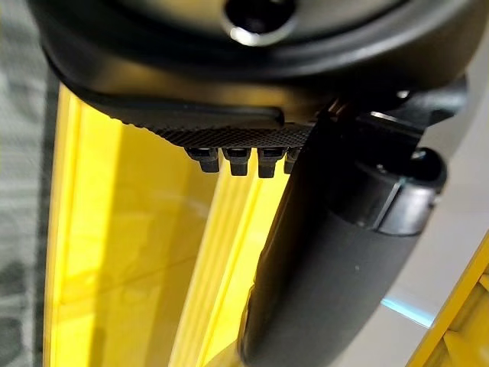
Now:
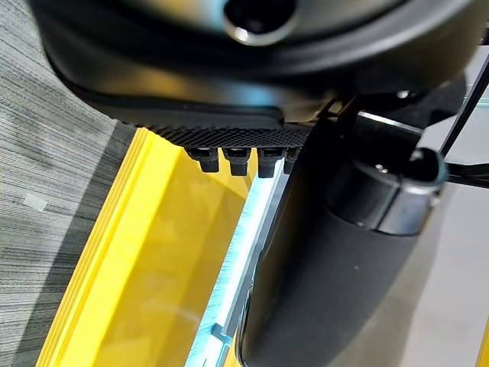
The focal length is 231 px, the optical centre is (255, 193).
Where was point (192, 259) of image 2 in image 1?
hidden
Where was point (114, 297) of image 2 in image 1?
[115, 186]
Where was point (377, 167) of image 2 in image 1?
on the gripper
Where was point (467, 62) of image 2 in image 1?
on the gripper
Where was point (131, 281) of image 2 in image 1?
[128, 171]
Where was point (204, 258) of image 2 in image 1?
hidden
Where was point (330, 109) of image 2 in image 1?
on the gripper
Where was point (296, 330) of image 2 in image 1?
on the gripper
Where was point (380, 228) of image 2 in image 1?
on the gripper
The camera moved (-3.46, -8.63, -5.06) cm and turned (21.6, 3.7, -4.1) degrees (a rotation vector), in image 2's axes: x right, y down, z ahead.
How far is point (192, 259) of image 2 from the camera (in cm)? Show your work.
Match in image 1: hidden, so can't triangulate
Depth by eye ≈ 72.5 cm
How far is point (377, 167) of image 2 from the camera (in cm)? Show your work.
Match in image 1: it moves with the camera, so can't triangulate
Depth by eye ≈ 5.3 cm
